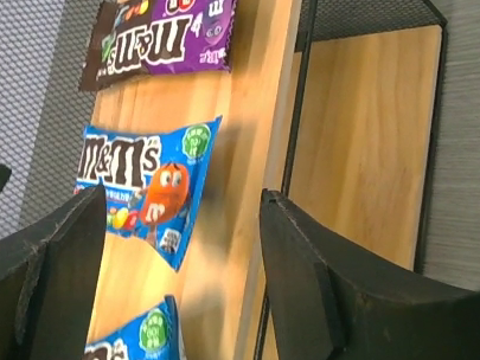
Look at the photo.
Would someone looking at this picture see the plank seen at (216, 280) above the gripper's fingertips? No
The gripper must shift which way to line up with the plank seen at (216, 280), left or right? Right!
